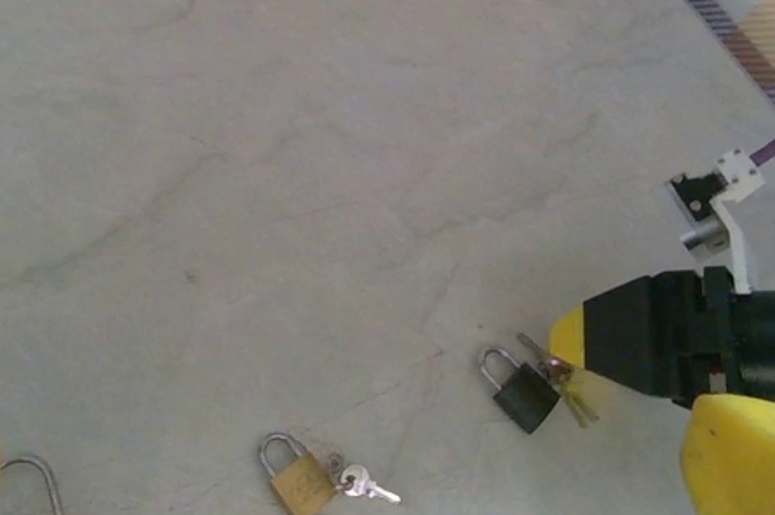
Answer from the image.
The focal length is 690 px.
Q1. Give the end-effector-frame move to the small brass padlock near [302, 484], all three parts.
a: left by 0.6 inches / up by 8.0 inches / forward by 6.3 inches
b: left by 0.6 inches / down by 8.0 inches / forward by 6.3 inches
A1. b

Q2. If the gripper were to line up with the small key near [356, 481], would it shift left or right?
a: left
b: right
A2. b

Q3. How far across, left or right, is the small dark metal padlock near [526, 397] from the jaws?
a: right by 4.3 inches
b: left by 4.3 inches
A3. a

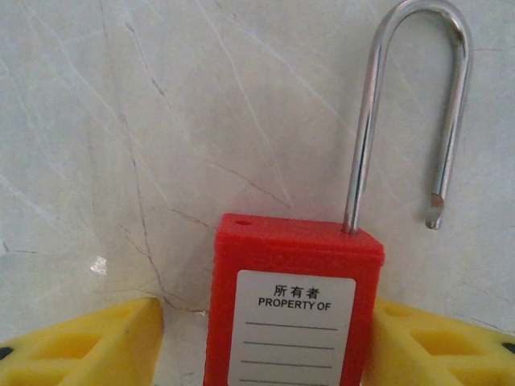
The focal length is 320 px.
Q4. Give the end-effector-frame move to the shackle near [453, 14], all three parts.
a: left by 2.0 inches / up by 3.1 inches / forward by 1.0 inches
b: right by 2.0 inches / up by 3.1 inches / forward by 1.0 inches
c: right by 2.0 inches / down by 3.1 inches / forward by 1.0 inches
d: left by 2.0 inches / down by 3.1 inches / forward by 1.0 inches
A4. b

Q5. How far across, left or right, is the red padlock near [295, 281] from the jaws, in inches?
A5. right by 0.3 inches

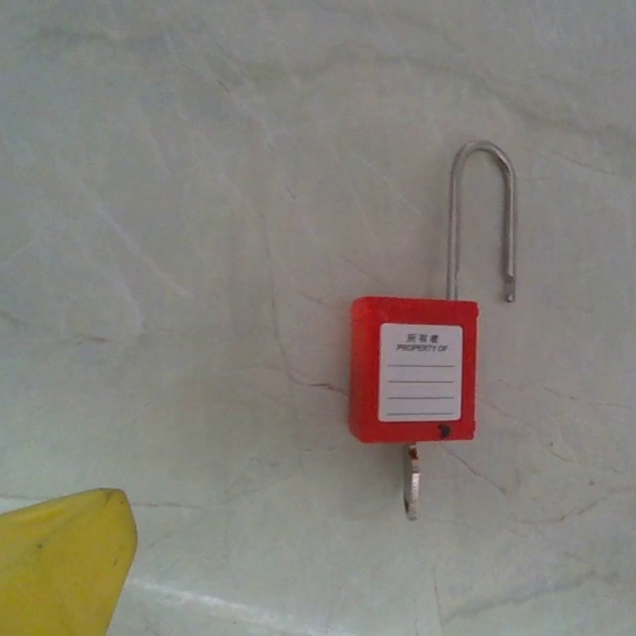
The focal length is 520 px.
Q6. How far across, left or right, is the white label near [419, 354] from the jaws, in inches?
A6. right by 0.3 inches

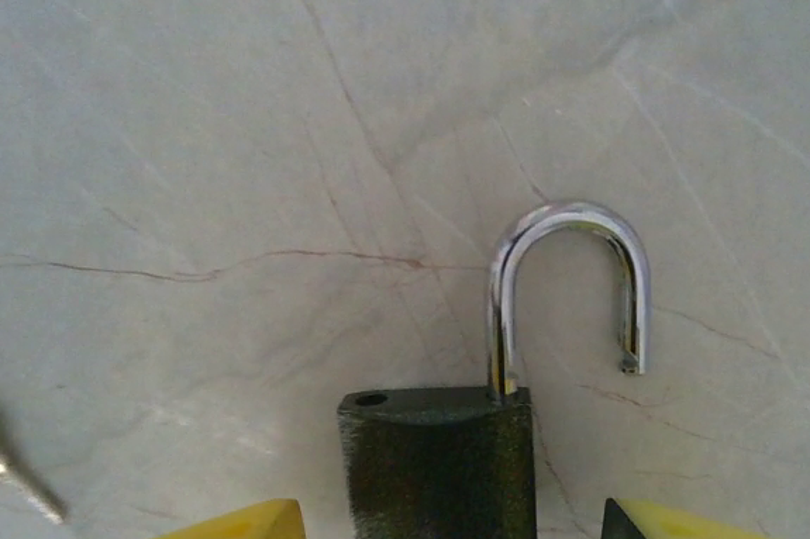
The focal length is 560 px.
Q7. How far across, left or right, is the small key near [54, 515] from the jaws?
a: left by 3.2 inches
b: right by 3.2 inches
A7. a

